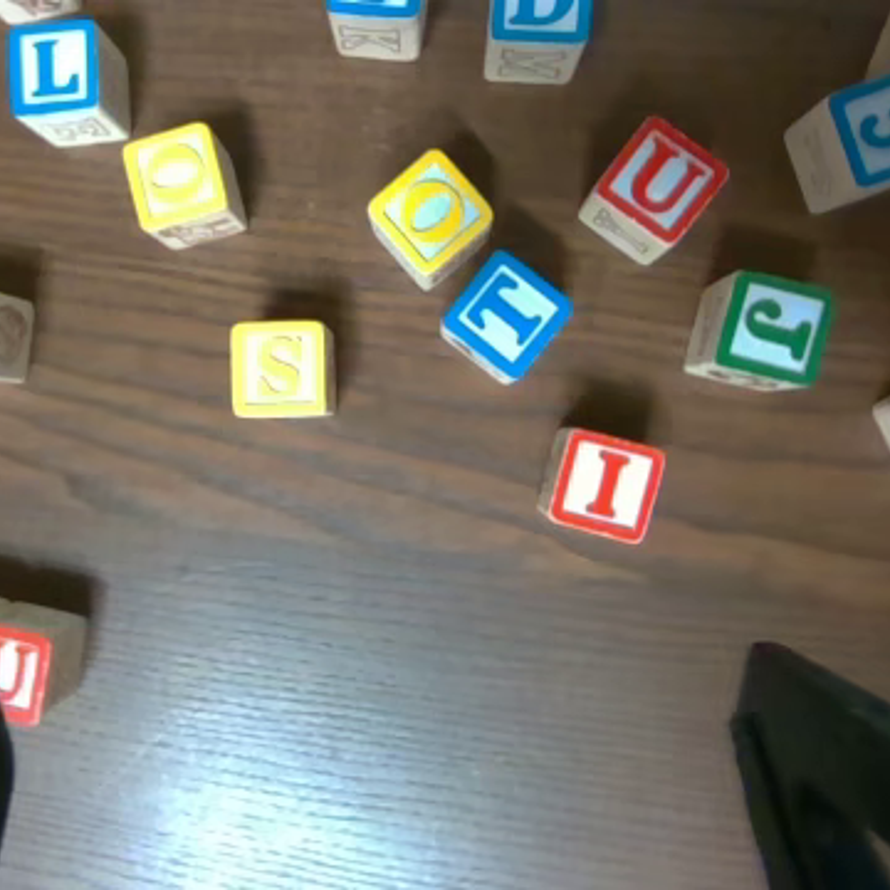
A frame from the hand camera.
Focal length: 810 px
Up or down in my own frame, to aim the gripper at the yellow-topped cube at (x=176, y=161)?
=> Up
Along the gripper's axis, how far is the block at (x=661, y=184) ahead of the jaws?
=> 18.2 cm
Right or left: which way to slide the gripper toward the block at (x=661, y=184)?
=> Right
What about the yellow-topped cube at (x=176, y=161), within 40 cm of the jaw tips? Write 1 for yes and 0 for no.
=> 1
